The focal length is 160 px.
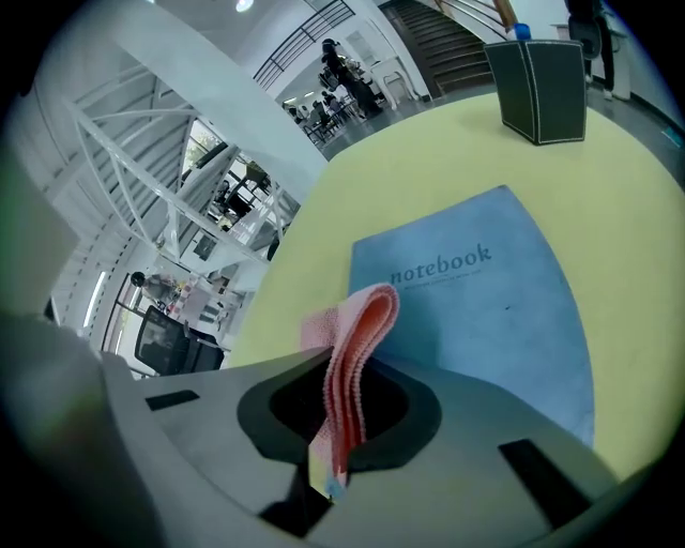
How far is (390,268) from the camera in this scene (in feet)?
0.413

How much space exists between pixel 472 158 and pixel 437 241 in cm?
13.4

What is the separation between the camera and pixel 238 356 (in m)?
0.208

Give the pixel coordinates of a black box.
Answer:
[537, 89]

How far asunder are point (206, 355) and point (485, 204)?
4.418 feet

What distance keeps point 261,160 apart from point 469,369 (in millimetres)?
1037

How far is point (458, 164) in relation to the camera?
5.72 inches

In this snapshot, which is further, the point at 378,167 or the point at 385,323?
the point at 378,167

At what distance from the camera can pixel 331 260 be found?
0.192 metres

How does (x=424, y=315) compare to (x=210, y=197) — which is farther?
(x=210, y=197)

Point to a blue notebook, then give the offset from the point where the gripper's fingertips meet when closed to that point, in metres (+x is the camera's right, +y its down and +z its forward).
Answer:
[486, 309], offset (0.086, -0.030, -0.035)

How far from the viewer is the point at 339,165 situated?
1.187 ft

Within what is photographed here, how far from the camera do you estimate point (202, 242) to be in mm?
3665

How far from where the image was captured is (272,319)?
7.97 inches

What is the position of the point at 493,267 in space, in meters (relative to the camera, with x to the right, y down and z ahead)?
(0.091, -0.001, 0.078)

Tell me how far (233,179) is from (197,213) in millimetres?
5169

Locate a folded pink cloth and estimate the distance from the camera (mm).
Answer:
[353, 353], 86 mm

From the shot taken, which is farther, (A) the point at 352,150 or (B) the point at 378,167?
(A) the point at 352,150

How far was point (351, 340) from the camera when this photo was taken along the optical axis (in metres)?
0.091

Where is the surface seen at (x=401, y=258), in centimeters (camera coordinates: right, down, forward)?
(4.5, -0.8, 12.3)
